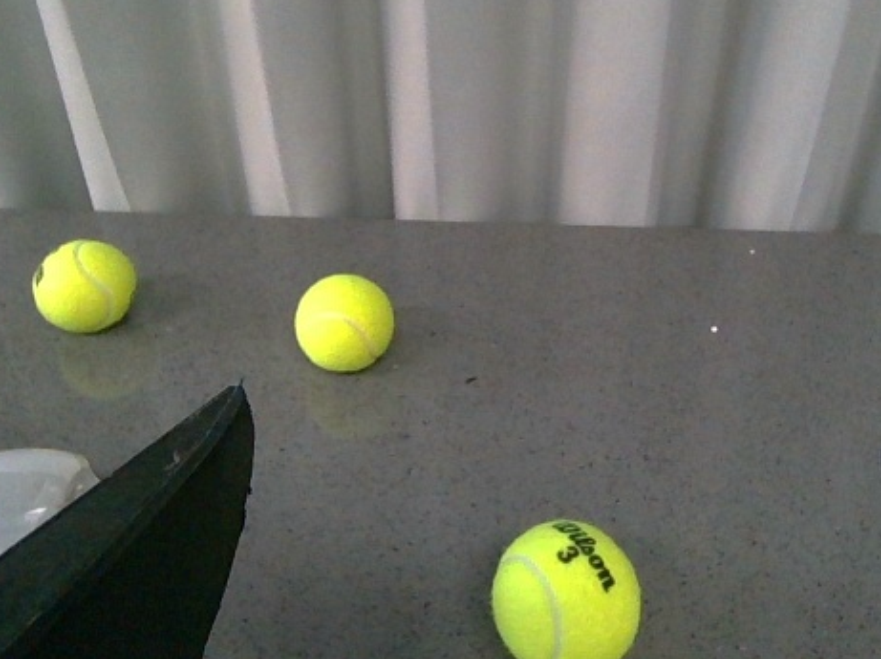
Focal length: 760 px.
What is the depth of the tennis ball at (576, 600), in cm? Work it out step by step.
True span: about 6.5 cm
Opposite edges: (492, 600), (639, 600)
Span in pixels = 639 - 492 = 147 px
Depth = focal length * true span / span in pixels = 760 * 6.5 / 147 = 33.6 cm
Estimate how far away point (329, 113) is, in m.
0.695
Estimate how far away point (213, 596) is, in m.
0.090
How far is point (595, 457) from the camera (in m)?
0.473
